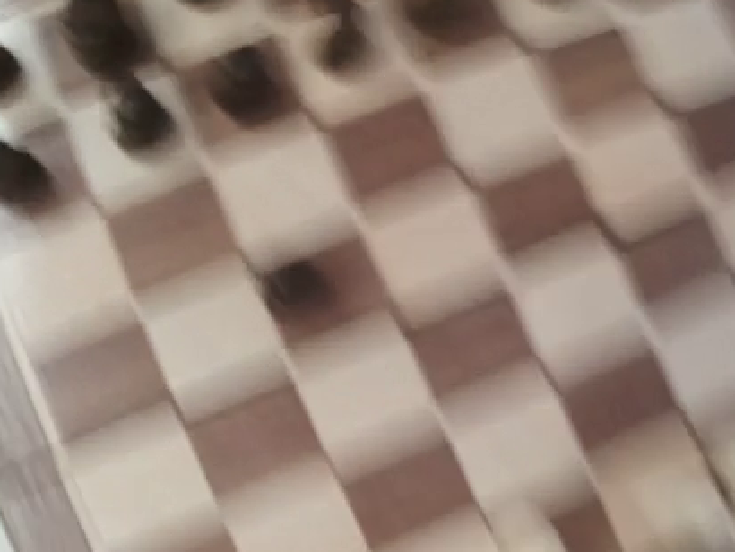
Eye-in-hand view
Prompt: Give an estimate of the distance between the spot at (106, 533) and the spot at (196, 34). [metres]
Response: 0.133 m

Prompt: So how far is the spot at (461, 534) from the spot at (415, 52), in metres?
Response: 0.128 m

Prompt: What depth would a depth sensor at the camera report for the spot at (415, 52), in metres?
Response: 0.245 m

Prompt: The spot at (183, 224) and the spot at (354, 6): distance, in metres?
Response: 0.075 m

